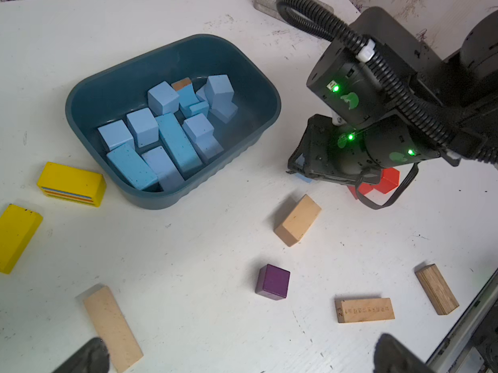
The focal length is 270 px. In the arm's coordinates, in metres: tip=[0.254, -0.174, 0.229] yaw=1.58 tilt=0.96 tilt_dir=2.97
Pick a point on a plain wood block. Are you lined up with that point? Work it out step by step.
Plain wood block: pixel (104, 313)
Spot straight below the gripper: (192, 346)
Error right in the picture ≈ -0.089 m
Error up in the picture ≈ 0.027 m
Picture right, in the arm's axes = (cos(yaw), sin(yaw)) = (cos(1.58), sin(1.58)) = (-0.009, 1.000)
Picture up, in the arm's axes = (-sin(yaw), cos(yaw)) = (-1.000, -0.009)
Move = error right * picture right + error up * picture up = -0.089 * (-0.009, 1.000) + 0.027 * (-1.000, -0.009) = (-0.026, -0.089) m
New position = tip + move = (0.254, -0.174) + (-0.026, -0.089) = (0.228, -0.263) m
Length of the move = sqrt((-0.026)^2 + (-0.089)^2) = 0.093 m
Lined up (within 0.02 m)? 0.093 >= 0.02, so no
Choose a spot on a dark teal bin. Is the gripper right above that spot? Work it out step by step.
Dark teal bin: pixel (109, 94)
Spot straight below the gripper: (192, 346)
Error right in the picture ≈ -0.126 m
Error up in the picture ≈ 0.261 m
Picture right, in the arm's axes = (cos(yaw), sin(yaw)) = (cos(1.58), sin(1.58)) = (-0.009, 1.000)
Picture up, in the arm's axes = (-sin(yaw), cos(yaw)) = (-1.000, -0.009)
Move = error right * picture right + error up * picture up = -0.126 * (-0.009, 1.000) + 0.261 * (-1.000, -0.009) = (-0.260, -0.128) m
New position = tip + move = (0.254, -0.174) + (-0.260, -0.128) = (-0.006, -0.302) m
Length of the move = sqrt((-0.260)^2 + (-0.128)^2) = 0.290 m
Lined up (within 0.02 m)? 0.290 >= 0.02, so no
